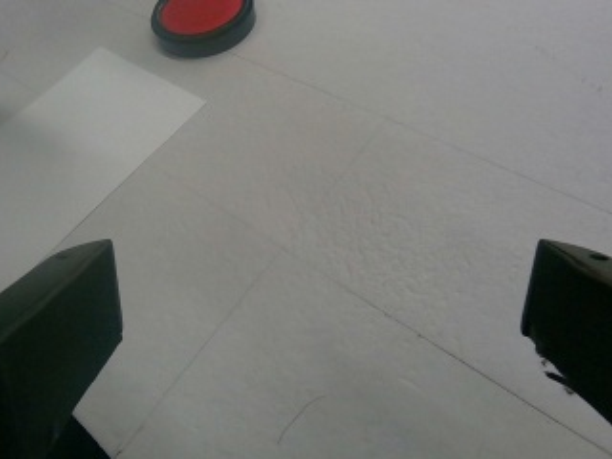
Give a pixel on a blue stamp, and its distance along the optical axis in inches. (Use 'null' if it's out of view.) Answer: null
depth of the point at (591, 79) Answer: 8.7 in
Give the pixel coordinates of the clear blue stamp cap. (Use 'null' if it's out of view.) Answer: null
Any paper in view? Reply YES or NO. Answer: YES
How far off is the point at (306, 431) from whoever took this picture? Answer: 6.1 in
